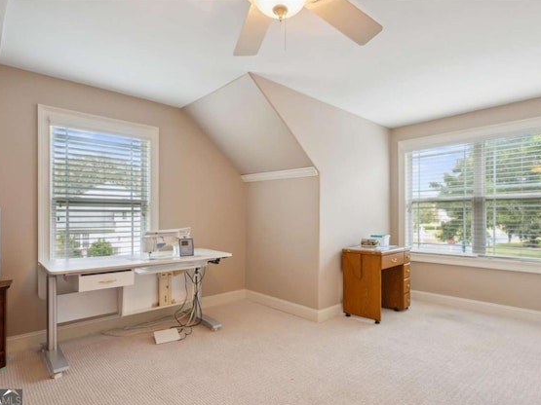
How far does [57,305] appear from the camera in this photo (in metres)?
2.60

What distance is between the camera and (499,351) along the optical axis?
2.66 m

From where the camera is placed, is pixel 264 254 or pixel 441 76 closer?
pixel 441 76

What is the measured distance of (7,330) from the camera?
8.66ft

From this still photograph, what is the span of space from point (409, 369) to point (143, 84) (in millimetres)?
3291

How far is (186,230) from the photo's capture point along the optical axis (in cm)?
315

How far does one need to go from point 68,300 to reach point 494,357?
141 inches

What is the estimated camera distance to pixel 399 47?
2.35 metres

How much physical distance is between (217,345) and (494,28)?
10.3 feet

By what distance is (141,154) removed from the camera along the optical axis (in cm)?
346

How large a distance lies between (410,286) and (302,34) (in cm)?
347

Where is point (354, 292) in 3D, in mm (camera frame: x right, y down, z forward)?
(906, 974, 3495)

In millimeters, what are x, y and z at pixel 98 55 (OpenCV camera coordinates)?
(-1321, -1130, 2498)

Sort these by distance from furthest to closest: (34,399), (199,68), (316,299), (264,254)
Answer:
(264,254) > (316,299) > (199,68) > (34,399)

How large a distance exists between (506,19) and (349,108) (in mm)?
1841

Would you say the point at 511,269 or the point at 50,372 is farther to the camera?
the point at 511,269

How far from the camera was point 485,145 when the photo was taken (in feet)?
12.2

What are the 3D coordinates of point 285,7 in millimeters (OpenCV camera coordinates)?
(62, -823, 1362)

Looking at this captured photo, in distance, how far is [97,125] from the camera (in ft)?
10.3

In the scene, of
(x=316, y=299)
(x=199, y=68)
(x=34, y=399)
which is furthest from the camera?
(x=316, y=299)

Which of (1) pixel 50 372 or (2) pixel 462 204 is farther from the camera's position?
(2) pixel 462 204

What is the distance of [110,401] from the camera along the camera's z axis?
6.54 ft

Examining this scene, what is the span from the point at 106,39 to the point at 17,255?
1.90m
